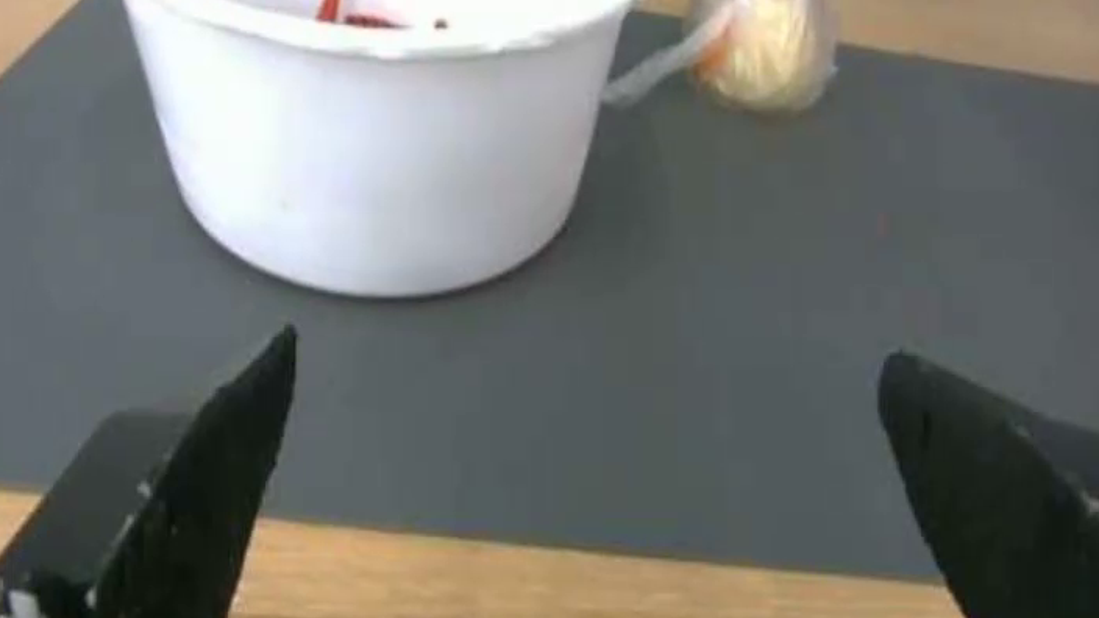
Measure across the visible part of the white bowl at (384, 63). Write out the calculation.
True span ≈ 17.1 cm
Opposite edges: (142, 63), (609, 63)
Span in pixels = 609 - 142 = 467 px
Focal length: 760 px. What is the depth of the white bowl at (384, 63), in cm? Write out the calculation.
Distance from the camera = focal length * true span / span in pixels = 760 * 17.1 / 467 = 27.8 cm
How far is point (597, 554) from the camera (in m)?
0.239
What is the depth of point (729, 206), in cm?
38.3
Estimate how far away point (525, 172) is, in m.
0.288
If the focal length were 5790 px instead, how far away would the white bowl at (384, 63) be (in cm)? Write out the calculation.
Distance from the camera = focal length * true span / span in pixels = 5790 * 17.1 / 467 = 212.0 cm
